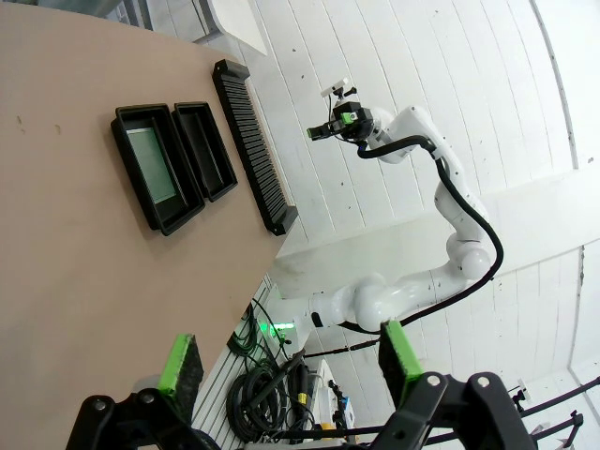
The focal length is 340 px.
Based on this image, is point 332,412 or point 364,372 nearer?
point 332,412

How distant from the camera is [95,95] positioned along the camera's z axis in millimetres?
378

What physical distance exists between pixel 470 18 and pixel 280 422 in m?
2.25

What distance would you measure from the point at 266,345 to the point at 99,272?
0.73 meters

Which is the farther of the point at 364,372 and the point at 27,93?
the point at 364,372

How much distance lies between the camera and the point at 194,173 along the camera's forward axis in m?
0.57

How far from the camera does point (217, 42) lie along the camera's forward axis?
1.85 meters

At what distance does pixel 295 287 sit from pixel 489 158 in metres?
1.52

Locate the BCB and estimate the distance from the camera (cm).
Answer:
(152, 167), 47.9 cm

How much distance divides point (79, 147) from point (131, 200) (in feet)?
0.35

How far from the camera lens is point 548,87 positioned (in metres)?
1.62

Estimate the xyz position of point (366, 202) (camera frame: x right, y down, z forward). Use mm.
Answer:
(408, -165, 2060)

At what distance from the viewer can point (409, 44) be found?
1.70 m

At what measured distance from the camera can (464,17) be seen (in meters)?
1.58

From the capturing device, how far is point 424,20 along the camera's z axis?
1629 millimetres

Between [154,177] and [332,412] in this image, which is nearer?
[154,177]

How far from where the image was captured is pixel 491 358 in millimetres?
2359

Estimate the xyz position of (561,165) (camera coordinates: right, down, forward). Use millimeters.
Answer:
(1754, -432, 1768)
